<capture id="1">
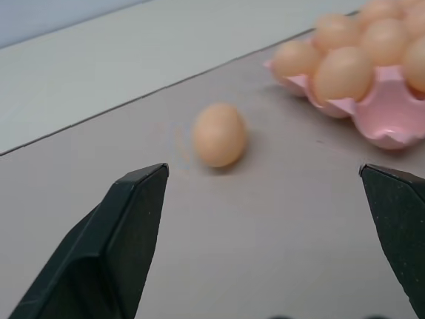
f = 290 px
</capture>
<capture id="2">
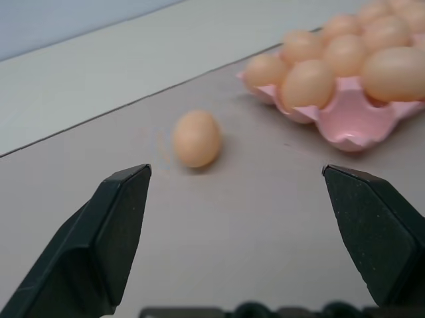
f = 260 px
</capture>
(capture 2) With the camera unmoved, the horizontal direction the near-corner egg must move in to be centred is left.
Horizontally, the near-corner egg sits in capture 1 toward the right.
